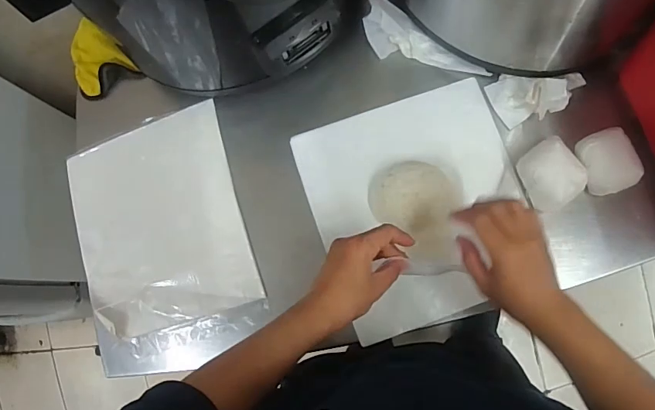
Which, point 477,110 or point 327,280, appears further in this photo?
point 477,110

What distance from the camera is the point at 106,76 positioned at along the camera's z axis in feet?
2.12

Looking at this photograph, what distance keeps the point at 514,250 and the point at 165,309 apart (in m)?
0.43

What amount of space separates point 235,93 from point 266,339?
0.34 m

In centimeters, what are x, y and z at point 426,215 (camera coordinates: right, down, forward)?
(10.8, 1.2, 51.8)

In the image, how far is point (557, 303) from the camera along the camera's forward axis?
365 mm

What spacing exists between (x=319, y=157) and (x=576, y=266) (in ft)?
1.17

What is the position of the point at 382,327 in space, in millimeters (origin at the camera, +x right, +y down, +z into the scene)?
(61, 145, 548)

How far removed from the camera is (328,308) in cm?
42.2

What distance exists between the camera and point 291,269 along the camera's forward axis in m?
0.58

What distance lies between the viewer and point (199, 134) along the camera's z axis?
0.62 m

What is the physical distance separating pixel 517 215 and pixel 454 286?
0.553ft

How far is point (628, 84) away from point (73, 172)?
787 millimetres

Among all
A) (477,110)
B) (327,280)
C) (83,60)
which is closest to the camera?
(327,280)

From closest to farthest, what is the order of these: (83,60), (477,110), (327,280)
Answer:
(327,280), (477,110), (83,60)

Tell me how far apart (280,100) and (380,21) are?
16.3 cm

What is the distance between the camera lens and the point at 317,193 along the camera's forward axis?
59.3 centimetres

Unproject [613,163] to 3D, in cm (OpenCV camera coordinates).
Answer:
(33.6, -4.6, 49.1)

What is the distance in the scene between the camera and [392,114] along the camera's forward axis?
59.6 centimetres

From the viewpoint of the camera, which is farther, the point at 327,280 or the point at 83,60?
the point at 83,60

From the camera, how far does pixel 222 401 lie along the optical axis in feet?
1.18

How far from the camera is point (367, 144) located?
1.951 ft
